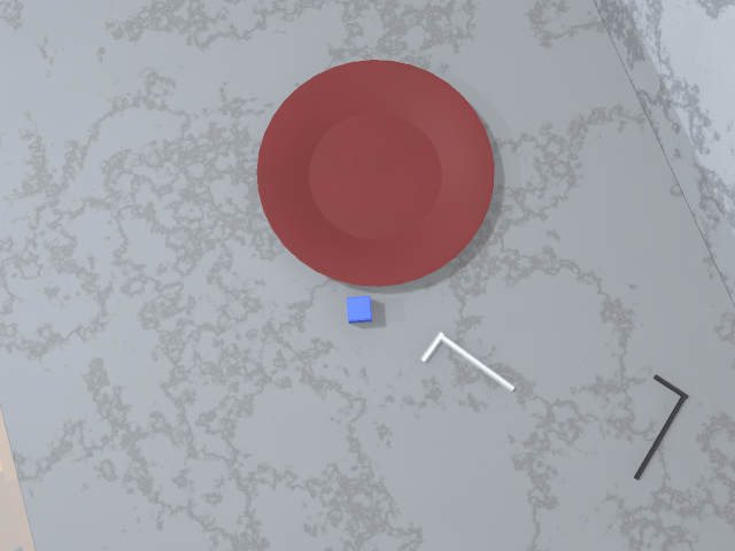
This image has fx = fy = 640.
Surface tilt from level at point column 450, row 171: 20°
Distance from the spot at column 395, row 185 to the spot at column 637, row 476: 33.0 centimeters
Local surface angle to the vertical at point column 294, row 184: 71°
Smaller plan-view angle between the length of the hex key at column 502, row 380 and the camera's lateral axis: 36°
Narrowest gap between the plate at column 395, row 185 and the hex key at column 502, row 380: 5.1 centimeters
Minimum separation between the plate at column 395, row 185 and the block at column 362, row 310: 0.9 centimeters
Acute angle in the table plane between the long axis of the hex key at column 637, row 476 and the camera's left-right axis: 56°
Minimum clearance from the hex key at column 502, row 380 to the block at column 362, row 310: 5.4 centimeters
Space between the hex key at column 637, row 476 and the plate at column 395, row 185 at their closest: 20.0 centimeters
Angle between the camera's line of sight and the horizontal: 80°
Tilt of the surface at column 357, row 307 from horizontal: 0°
